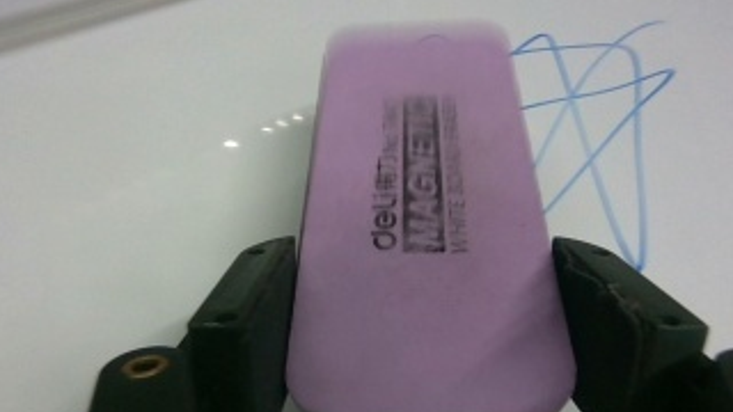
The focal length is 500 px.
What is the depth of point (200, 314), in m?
0.074
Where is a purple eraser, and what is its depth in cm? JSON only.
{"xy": [431, 349], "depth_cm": 8.7}
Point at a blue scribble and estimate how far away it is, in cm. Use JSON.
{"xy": [647, 83], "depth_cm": 20.6}
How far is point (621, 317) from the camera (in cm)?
7.4
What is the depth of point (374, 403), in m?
0.082
